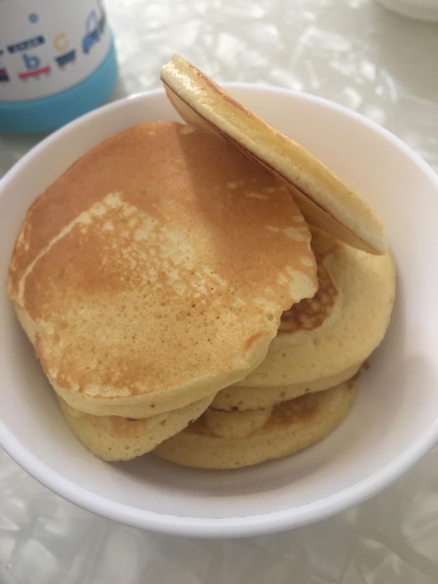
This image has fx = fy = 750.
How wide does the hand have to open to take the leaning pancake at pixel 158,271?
93 millimetres.

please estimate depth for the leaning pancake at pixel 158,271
234 millimetres.

